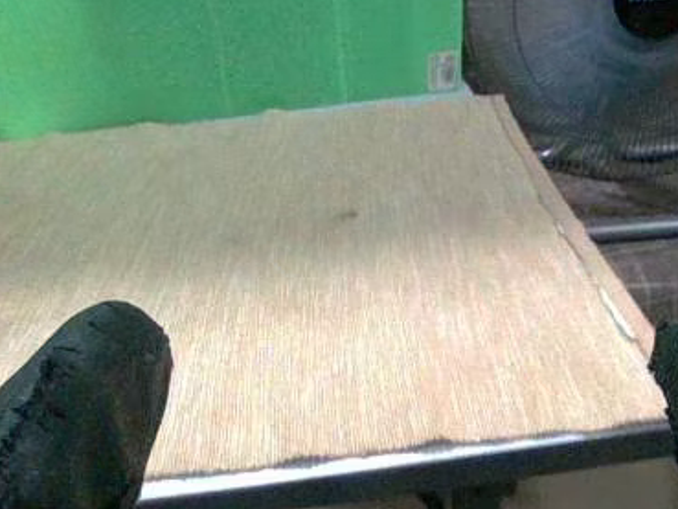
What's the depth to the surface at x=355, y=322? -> Roughly 35.0 centimetres.
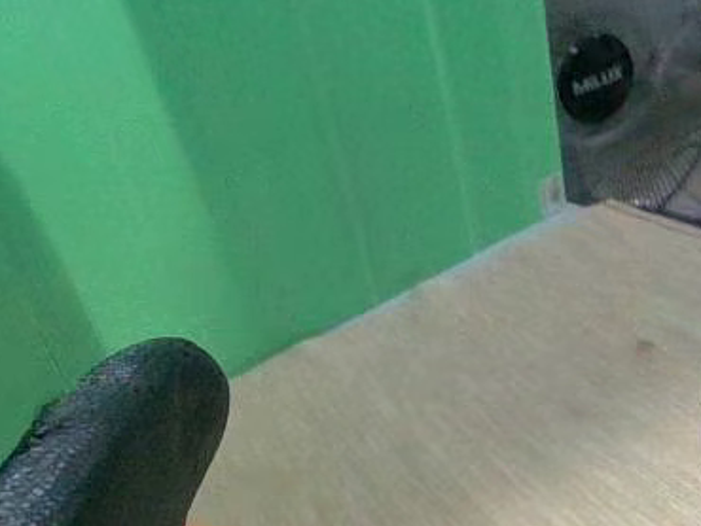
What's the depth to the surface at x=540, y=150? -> Roughly 53.9 centimetres.
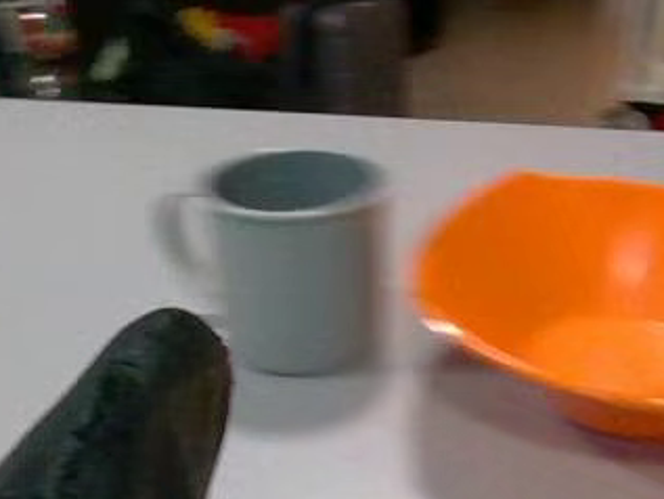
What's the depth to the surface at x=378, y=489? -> Roughly 31.8 centimetres.
